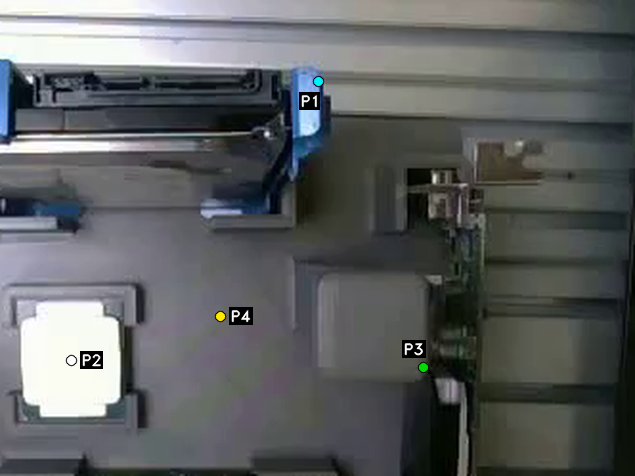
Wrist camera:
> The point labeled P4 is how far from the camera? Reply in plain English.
The camera is 329 mm from the point labeled P4.
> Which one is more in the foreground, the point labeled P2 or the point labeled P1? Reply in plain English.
Should be the point labeled P1.
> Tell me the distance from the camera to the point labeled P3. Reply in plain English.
The point labeled P3 sits about 201 mm away.
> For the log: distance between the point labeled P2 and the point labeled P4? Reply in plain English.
Straight line: 68 mm.
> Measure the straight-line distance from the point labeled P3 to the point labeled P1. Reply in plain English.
I get 79 mm.
